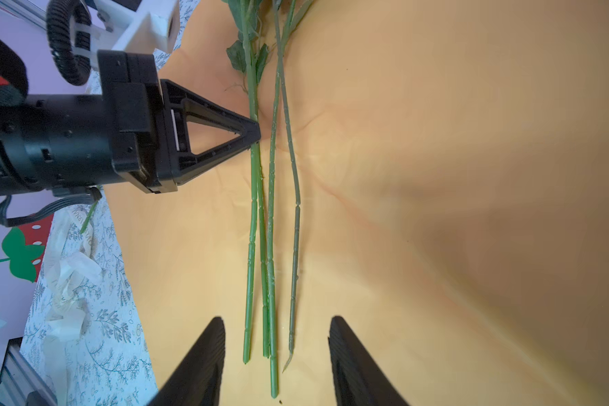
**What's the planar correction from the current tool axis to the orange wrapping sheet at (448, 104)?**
12.6 centimeters right and 7.1 centimeters up.

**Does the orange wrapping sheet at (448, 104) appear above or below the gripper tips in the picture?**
Above.

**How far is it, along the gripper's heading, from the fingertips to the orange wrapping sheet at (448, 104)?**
11.4 centimeters.

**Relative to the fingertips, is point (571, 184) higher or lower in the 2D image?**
Higher.

